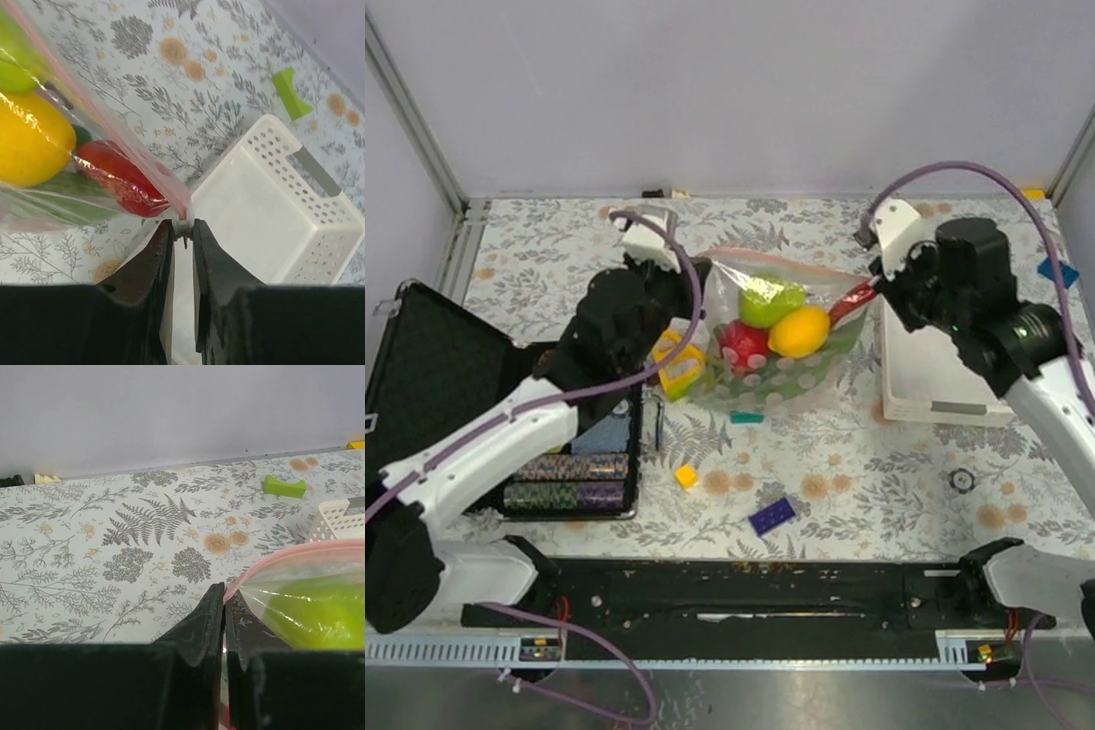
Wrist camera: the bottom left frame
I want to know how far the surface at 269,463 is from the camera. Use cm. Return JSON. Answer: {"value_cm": 65.6}
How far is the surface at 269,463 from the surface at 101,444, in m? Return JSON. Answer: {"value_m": 0.325}
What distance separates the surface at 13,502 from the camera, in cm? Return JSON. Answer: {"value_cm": 52.7}
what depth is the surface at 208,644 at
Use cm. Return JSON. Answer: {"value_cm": 8.1}
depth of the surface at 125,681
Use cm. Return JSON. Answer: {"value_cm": 3.3}
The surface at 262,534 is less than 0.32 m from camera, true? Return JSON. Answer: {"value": false}
